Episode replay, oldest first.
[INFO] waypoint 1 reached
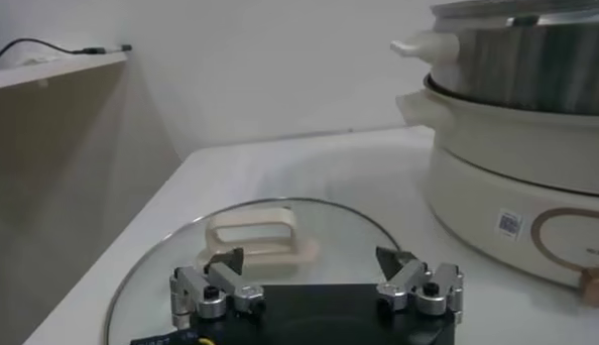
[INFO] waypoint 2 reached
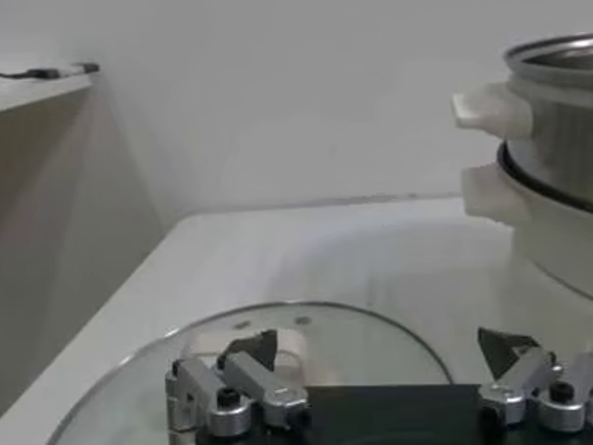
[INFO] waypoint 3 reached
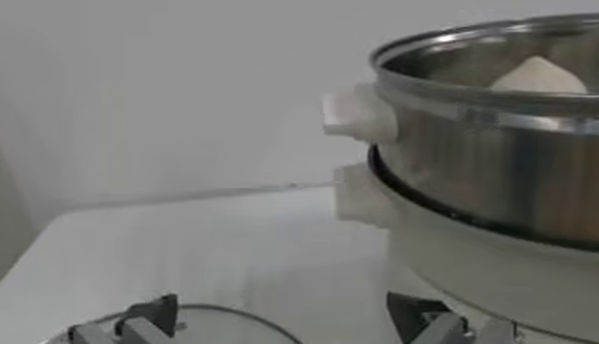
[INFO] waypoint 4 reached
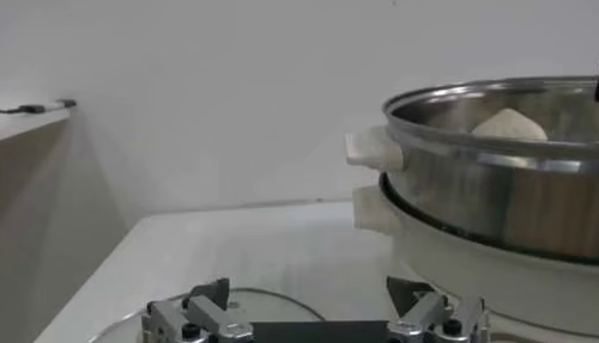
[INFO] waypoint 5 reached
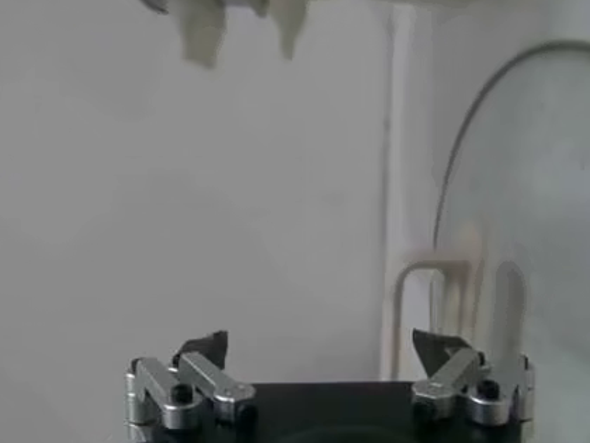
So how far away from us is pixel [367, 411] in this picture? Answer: The camera sees pixel [367, 411] at a depth of 0.155 metres.
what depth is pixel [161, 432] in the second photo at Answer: In camera coordinates, pixel [161, 432] in the second photo has a depth of 0.367 metres.
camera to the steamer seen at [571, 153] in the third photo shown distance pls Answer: From the lens, the steamer seen at [571, 153] in the third photo shown is about 0.247 metres away.
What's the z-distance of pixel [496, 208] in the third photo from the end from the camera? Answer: Seen from the camera, pixel [496, 208] in the third photo from the end lies at a depth of 0.274 metres.
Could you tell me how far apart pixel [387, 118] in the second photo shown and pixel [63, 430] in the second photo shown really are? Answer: Measured in 3D, the distance from pixel [387, 118] in the second photo shown to pixel [63, 430] in the second photo shown is 0.500 metres.
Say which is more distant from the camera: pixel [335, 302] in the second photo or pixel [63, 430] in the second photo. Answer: Between pixel [63, 430] in the second photo and pixel [335, 302] in the second photo, the one that lies farther from the camera is pixel [335, 302] in the second photo.
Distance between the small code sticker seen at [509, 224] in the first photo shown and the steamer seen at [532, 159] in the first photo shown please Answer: Measured point to point, the small code sticker seen at [509, 224] in the first photo shown and the steamer seen at [532, 159] in the first photo shown are 0.059 metres apart.
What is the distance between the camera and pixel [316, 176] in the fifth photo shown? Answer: The distance between the lens and pixel [316, 176] in the fifth photo shown is 0.653 metres.
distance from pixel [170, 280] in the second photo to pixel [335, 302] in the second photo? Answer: The estimated distance from pixel [335, 302] in the second photo to pixel [170, 280] in the second photo is 0.205 metres.
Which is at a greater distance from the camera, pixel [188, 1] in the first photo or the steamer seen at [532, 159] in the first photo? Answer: Comparing the steamer seen at [532, 159] in the first photo and pixel [188, 1] in the first photo, the more distant object is pixel [188, 1] in the first photo.
